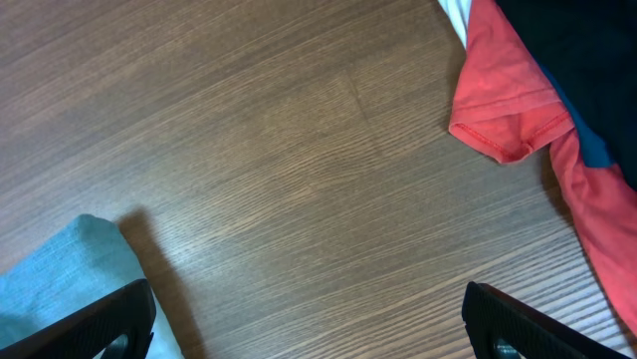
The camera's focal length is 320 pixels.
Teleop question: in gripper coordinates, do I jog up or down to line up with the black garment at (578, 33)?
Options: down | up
up
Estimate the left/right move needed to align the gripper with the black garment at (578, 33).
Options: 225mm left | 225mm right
225mm right
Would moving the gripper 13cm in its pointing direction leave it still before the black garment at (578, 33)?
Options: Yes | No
Yes
